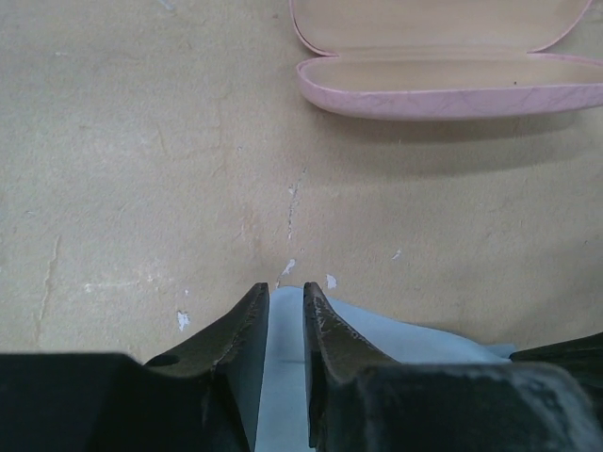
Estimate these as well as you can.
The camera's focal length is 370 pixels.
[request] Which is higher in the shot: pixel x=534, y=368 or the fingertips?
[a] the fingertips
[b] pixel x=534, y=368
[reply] a
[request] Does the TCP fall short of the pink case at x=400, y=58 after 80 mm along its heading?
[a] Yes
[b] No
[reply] a
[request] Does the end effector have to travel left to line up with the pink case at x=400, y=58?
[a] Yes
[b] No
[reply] b
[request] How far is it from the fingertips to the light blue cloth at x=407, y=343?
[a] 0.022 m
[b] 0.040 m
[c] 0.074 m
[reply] c
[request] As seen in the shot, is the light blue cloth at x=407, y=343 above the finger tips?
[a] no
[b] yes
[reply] a
